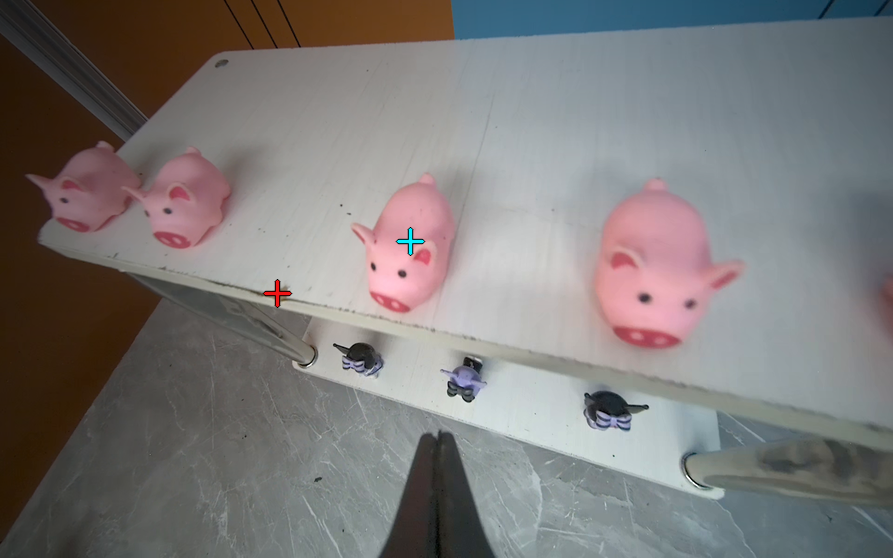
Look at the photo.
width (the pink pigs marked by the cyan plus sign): 3.7 centimeters
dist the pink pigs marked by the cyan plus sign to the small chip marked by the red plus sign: 7.2 centimeters
